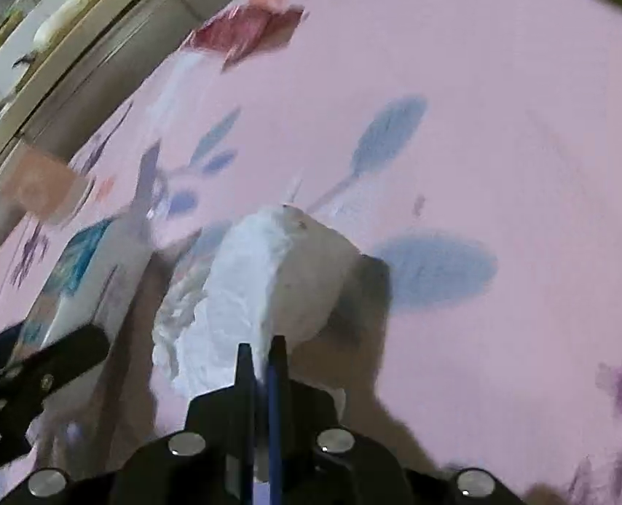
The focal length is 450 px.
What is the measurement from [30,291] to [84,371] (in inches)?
9.67

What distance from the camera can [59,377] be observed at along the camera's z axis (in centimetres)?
15.5

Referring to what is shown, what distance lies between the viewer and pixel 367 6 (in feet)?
0.783

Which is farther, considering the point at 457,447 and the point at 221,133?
the point at 221,133

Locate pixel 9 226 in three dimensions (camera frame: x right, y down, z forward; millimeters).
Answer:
(-590, -50, 735)

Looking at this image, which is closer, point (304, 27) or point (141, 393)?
point (141, 393)

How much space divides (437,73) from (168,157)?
0.652 ft

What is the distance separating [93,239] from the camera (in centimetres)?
19.6

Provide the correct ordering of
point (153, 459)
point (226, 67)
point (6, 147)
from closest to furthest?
point (153, 459) → point (226, 67) → point (6, 147)

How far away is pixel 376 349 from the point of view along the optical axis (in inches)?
5.20

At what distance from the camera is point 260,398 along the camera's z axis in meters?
0.101

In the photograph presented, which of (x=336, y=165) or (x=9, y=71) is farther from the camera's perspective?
(x=9, y=71)

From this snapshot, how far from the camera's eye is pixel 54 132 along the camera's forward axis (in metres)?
0.700

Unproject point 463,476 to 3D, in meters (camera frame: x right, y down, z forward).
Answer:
(0.029, 0.041, 0.072)

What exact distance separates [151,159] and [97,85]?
0.512 m

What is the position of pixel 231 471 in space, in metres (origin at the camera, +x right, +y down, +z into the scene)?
(-0.014, 0.041, 0.076)

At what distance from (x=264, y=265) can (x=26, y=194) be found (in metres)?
0.343

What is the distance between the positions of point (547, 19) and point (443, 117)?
6.2 cm

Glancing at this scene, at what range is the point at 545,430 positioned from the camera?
0.092m

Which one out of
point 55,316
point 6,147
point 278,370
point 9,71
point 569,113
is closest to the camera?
point 278,370

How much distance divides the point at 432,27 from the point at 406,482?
0.194 m

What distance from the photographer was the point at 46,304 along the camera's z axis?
187mm

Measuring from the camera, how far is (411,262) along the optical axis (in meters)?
0.140
